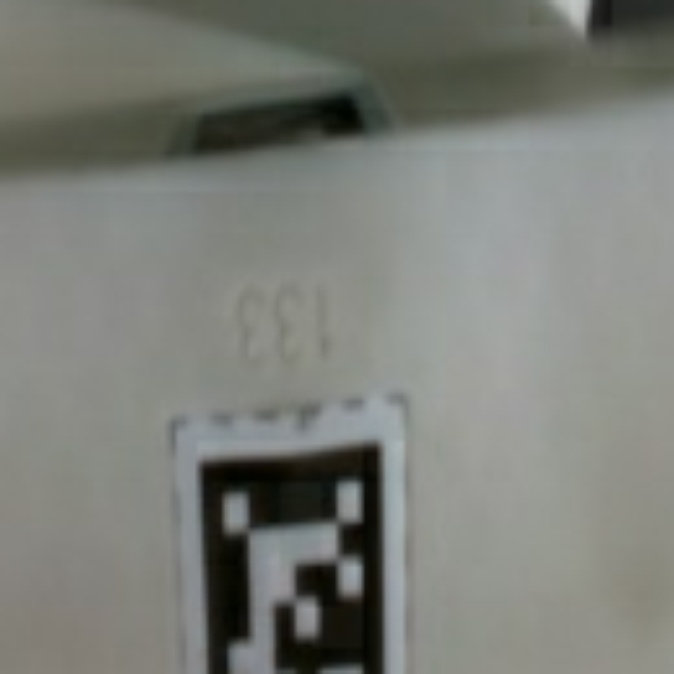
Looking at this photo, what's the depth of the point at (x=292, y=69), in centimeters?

Around 10.8cm.

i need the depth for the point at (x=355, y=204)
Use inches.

About 3.2in.

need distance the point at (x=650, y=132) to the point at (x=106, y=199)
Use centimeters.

About 5.2cm.

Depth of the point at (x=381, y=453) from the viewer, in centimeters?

That's 8.5cm.

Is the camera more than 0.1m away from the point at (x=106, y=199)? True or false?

False.

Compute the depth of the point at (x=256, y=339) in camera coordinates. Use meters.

It's about 0.083m away.

